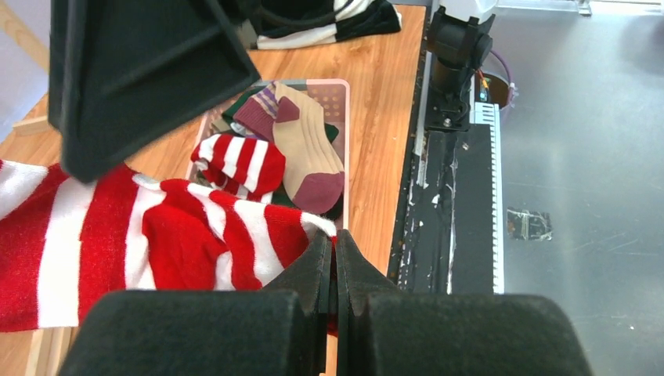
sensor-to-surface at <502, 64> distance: 614 mm.
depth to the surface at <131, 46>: 118 mm.
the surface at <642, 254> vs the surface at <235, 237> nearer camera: The surface at <235, 237>.
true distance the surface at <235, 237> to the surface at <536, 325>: 128 mm.
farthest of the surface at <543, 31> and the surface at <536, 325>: The surface at <543, 31>.
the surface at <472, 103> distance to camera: 571 mm.
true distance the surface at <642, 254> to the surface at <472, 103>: 315 mm.
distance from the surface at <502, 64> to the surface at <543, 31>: 138 mm.
